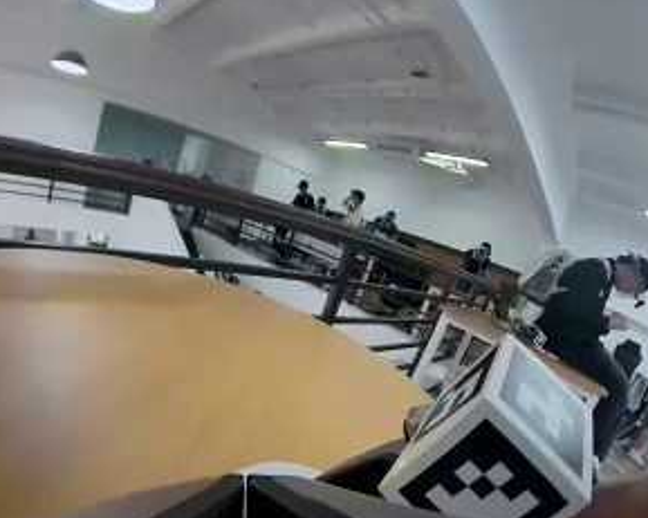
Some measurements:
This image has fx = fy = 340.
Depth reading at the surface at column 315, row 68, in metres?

5.55

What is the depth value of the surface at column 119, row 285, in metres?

0.55

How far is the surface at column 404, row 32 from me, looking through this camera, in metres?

3.94

